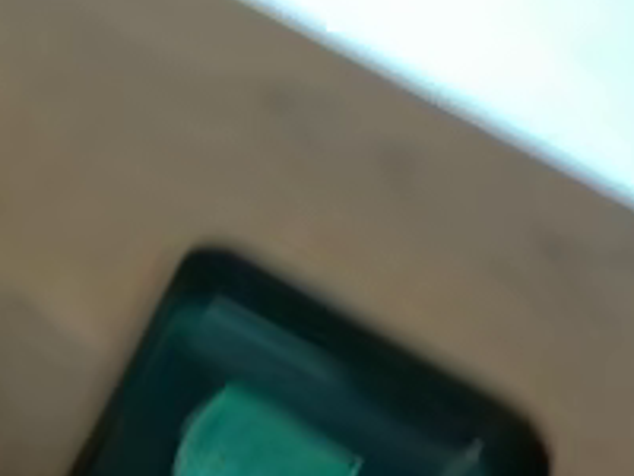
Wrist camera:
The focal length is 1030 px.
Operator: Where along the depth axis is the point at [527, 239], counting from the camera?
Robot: 66.9 cm
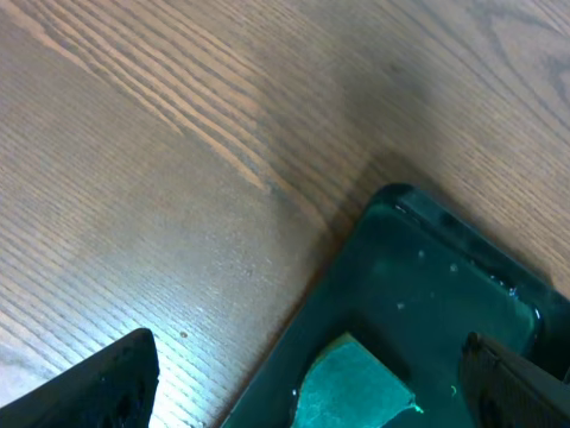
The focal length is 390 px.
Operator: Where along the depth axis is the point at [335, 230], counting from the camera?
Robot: 29.6 cm
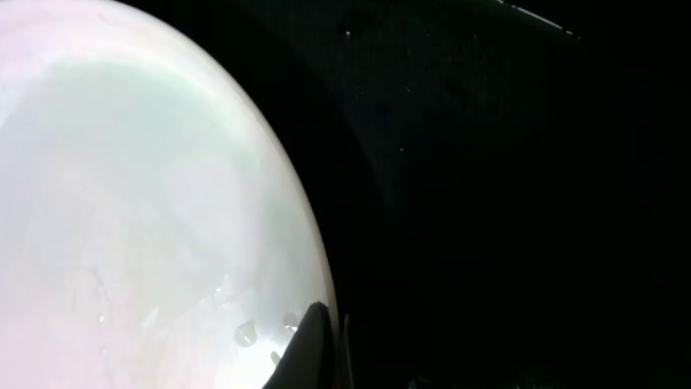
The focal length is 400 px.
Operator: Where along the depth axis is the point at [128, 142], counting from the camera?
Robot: 11.8 cm
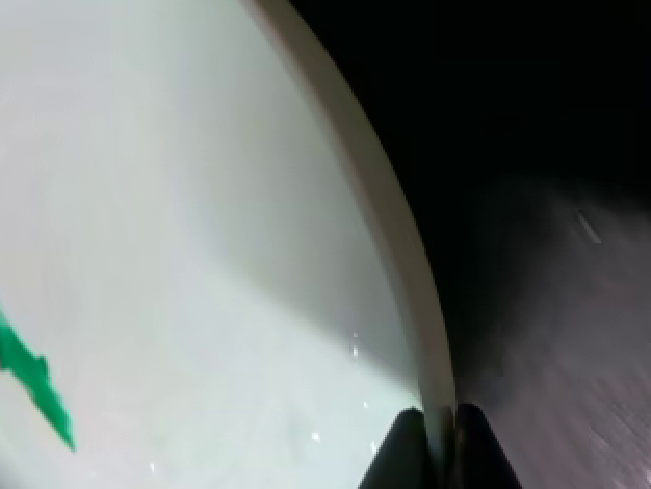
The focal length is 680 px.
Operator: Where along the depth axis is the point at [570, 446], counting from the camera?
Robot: 14.3 cm
